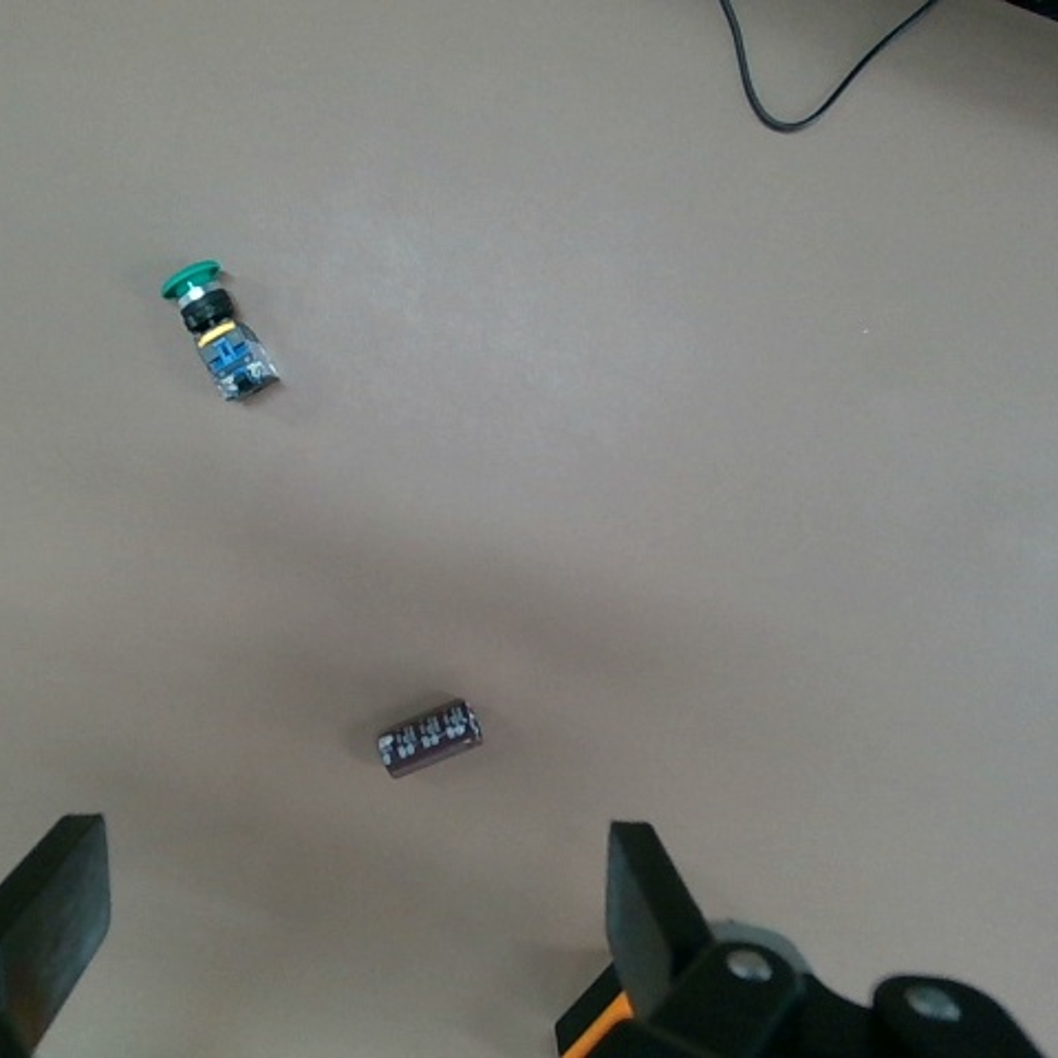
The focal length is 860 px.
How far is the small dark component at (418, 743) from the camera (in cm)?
54.5
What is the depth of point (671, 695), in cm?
55.1
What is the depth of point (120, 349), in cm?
53.0
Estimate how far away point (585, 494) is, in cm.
53.4
